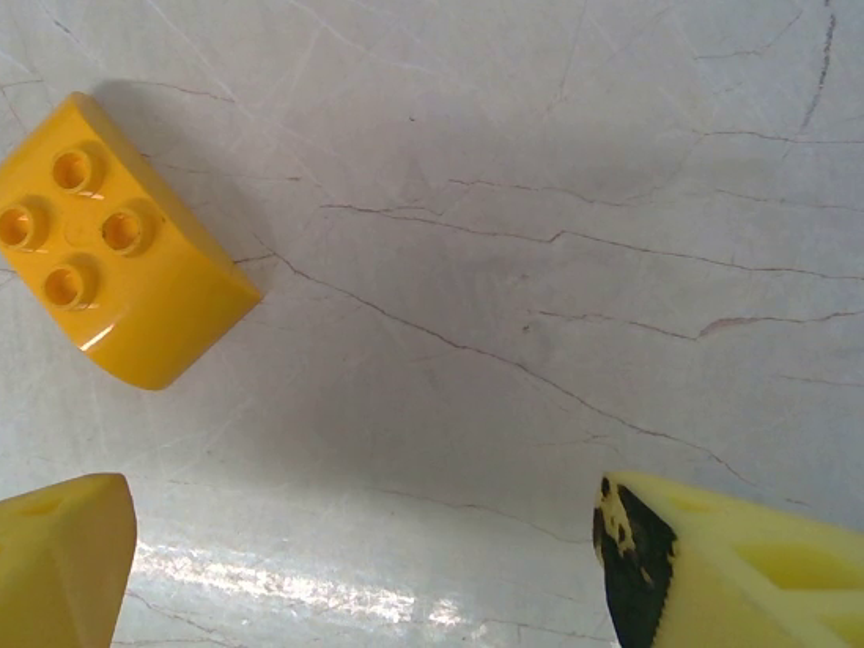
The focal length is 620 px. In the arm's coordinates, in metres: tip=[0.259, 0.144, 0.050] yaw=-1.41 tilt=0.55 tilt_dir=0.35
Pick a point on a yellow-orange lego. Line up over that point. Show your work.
Yellow-orange lego: pixel (110, 250)
Where the gripper would land: (384, 452)
Offset right in the image ≈ -0.050 m
Offset up in the image ≈ 0.043 m
Image right, in the arm's axes = (cos(yaw), sin(yaw)) = (cos(-1.41), sin(-1.41)) = (0.160, -0.987)
Image up, in the arm's axes = (-sin(yaw), cos(yaw)) = (0.987, 0.160)
Move = offset right · image right + offset up · image up = -0.050 · (0.160, -0.987) + 0.043 · (0.987, 0.160) = (0.034, 0.056) m
New position = tip + move = (0.259, 0.144) + (0.034, 0.056) = (0.293, 0.200) m
Length of the move = √(0.034² + 0.056²) = 0.066 m
Lined up before the move (within 0.02 m)? 0.066 ≥ 0.02, so no
